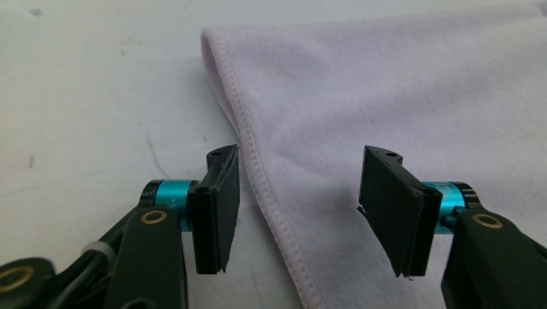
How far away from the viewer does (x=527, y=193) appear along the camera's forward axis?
13.9 cm

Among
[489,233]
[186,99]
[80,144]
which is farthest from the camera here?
[186,99]

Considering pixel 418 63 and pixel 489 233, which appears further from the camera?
pixel 418 63

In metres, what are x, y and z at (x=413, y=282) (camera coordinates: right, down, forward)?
(0.047, 0.043, 0.094)

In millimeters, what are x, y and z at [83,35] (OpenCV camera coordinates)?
(-103, -65, 151)

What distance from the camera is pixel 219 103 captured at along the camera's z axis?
0.450 ft

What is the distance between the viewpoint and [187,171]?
116 mm

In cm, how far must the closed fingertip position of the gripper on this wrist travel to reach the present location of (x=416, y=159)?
5.6

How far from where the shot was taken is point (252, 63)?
0.404ft

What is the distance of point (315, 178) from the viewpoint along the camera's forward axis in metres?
0.102

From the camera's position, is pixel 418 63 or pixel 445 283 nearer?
pixel 445 283

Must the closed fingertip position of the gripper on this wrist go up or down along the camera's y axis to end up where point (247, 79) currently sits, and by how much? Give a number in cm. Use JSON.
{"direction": "up", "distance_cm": 3.9}

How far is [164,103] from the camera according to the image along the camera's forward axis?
134mm

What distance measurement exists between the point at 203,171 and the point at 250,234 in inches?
1.31

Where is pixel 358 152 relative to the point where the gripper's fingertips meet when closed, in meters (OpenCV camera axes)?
(0.026, -0.008, 0.005)

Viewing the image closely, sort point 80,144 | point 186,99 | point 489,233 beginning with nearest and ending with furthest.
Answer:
1. point 489,233
2. point 80,144
3. point 186,99

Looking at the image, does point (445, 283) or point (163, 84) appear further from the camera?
point (163, 84)

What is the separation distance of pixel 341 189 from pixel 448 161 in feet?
0.207

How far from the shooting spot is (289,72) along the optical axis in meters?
0.135

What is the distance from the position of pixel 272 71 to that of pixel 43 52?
11.6 cm

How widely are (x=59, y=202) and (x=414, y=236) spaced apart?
0.117 metres

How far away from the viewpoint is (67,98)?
12.6 centimetres

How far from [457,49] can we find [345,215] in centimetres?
16.2

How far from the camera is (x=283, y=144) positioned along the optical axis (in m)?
0.108

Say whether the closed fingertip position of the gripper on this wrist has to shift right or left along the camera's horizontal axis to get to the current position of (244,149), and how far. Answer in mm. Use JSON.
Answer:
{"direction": "left", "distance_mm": 20}

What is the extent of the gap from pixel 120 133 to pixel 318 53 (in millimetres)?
105

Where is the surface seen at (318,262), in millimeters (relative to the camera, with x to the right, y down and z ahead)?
(14, 33, 87)
